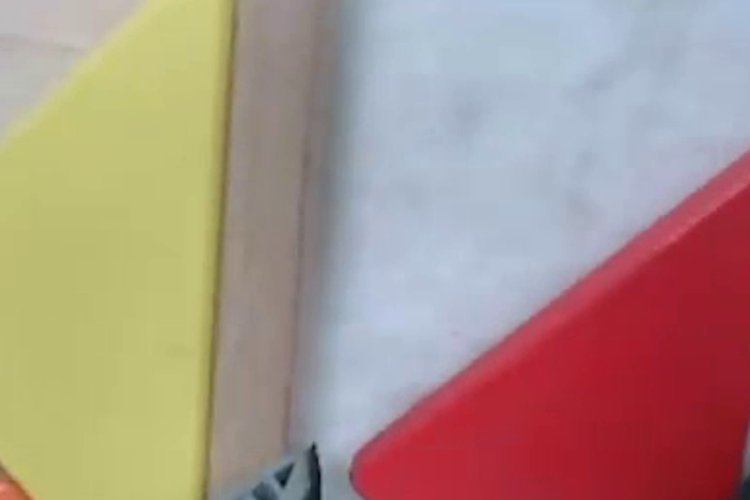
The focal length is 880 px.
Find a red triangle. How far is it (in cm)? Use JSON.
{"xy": [561, 481], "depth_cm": 12.2}
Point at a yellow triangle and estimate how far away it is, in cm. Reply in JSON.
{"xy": [49, 293], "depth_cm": 12.1}
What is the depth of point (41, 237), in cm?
11.9
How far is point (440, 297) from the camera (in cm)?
11.9
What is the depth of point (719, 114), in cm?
10.8
